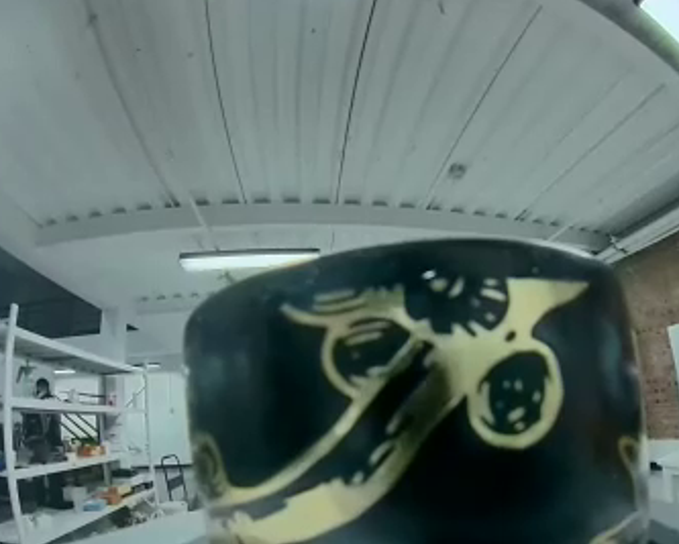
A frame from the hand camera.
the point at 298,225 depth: 2.48m
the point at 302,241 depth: 3.13m
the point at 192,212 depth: 2.46m
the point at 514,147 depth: 1.92m
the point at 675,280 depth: 1.88m
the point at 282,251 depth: 2.57m
